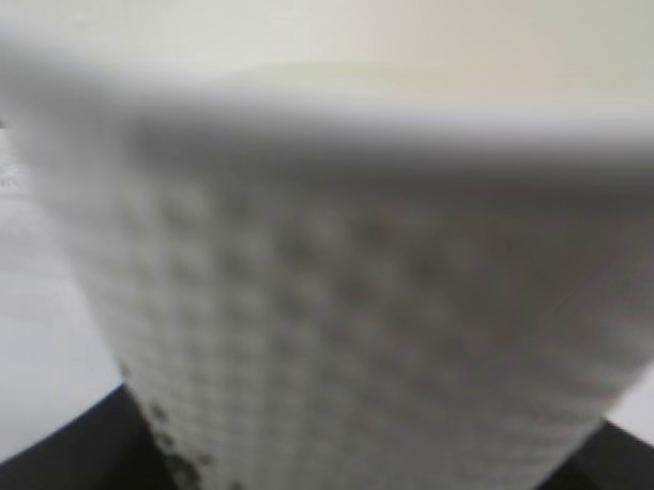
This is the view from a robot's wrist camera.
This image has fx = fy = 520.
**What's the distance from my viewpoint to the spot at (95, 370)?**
21.9 cm.

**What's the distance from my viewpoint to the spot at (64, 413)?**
20.6 cm.

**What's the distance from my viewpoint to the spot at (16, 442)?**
19.6 cm.

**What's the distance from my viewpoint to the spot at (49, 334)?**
23.1 cm.

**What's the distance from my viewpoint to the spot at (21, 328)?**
23.2 cm.

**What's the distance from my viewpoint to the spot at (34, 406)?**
20.6 cm.

